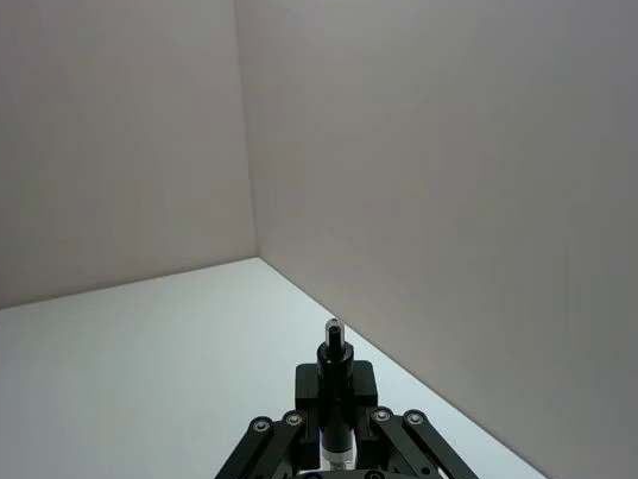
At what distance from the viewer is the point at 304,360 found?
24.34 inches

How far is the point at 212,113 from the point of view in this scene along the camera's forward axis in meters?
0.89

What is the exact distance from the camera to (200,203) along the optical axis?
0.93 m

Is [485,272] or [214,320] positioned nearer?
[485,272]

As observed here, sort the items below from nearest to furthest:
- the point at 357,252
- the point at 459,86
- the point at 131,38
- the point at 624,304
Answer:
the point at 624,304 < the point at 459,86 < the point at 357,252 < the point at 131,38

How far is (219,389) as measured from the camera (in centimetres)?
57.3

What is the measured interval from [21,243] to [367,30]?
0.69 metres

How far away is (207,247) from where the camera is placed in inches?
37.59

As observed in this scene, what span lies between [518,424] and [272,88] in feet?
1.98

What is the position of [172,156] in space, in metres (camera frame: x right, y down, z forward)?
(-0.275, -0.157, 0.880)

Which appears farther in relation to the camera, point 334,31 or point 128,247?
point 128,247

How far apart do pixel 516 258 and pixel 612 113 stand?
0.14m

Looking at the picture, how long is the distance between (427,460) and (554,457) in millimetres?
360

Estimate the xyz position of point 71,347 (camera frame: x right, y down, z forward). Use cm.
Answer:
(-36.9, 16.1, 69.6)

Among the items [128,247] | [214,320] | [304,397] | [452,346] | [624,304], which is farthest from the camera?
[128,247]

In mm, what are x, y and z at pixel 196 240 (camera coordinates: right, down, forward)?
(-246, 2, 941)

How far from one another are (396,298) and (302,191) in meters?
0.26

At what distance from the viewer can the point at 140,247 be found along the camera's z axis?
0.90m

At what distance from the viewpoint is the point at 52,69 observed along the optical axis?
0.77m

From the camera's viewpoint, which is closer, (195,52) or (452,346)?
(452,346)

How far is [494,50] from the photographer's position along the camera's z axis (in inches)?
14.90

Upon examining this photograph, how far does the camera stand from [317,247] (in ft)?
2.44

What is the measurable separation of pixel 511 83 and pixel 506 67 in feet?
0.05
